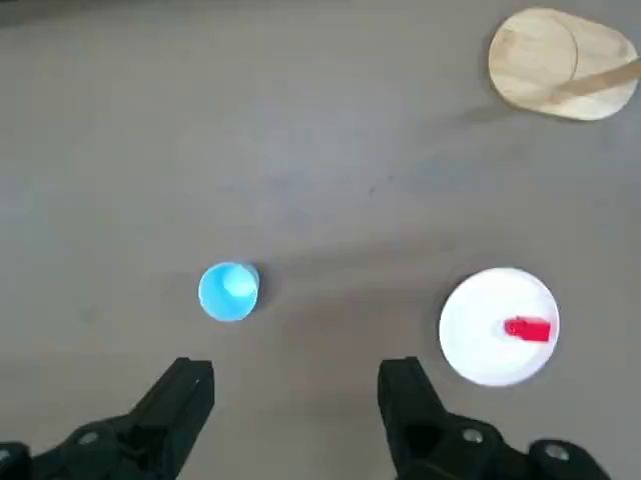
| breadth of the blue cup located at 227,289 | 8.3 centimetres |
